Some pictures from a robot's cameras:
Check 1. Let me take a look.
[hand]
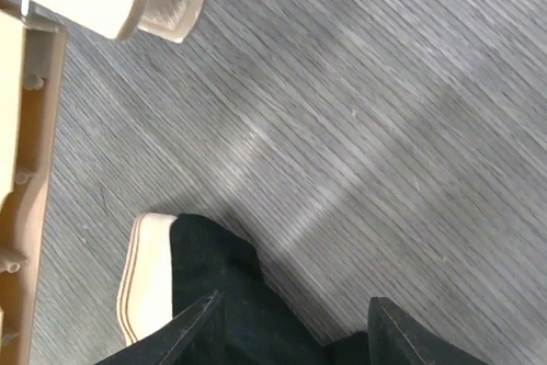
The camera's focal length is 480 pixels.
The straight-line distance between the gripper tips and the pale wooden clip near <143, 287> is 99 millimetres.
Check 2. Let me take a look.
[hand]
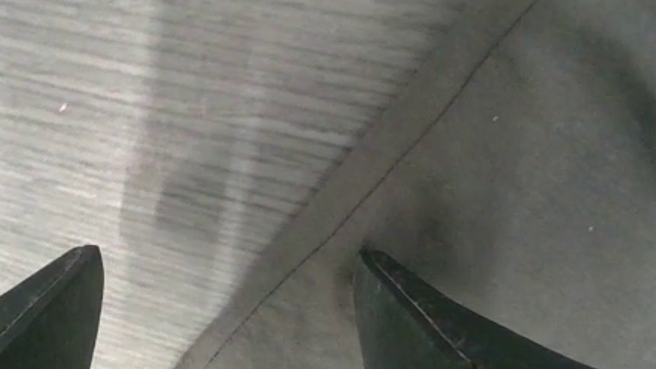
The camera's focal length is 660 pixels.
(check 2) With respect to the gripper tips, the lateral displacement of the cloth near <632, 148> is 80 millimetres to the right.
